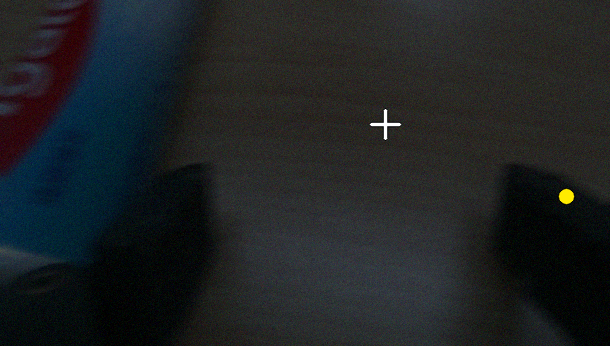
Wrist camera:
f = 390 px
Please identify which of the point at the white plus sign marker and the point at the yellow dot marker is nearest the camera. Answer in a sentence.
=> Looking at the point at the white plus sign marker and the point at the yellow dot marker, what sits nearer the lens is the point at the yellow dot marker.
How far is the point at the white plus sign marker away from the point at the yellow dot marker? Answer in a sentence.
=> The direct distance between the point at the white plus sign marker and the point at the yellow dot marker works out to 0.062 m.
